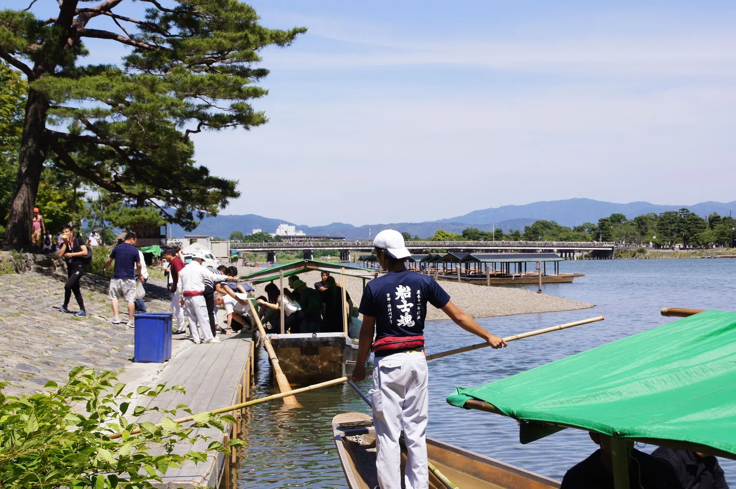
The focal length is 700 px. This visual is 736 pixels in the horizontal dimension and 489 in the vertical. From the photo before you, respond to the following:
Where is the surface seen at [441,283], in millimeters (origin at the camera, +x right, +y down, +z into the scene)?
(5712, 3065, 54344)

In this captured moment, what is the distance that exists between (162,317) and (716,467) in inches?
379

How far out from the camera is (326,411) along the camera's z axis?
44.8 ft

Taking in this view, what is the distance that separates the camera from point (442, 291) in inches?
233

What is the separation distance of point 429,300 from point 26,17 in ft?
67.7

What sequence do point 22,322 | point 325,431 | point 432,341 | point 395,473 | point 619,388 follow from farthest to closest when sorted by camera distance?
point 432,341 → point 22,322 → point 325,431 → point 395,473 → point 619,388

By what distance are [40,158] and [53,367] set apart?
14.8 meters

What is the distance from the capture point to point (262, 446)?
1102 centimetres

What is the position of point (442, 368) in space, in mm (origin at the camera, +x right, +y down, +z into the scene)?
(2183, 3641, 20500)

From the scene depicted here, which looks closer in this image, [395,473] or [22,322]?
[395,473]

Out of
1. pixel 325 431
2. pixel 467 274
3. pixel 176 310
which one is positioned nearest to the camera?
pixel 325 431

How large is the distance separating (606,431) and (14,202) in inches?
940

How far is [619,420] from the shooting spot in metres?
3.55

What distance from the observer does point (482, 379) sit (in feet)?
61.5

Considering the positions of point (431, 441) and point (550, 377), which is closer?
point (550, 377)

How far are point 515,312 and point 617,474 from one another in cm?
3484

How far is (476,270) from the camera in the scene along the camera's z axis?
75.8 meters

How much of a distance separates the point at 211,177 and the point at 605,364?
23.3m

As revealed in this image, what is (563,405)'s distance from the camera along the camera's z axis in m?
3.93

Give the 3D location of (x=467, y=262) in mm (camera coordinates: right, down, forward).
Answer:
(10140, 1864, 70938)

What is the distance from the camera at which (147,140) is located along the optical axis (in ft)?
74.2

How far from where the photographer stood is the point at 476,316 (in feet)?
116

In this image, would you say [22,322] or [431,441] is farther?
[22,322]
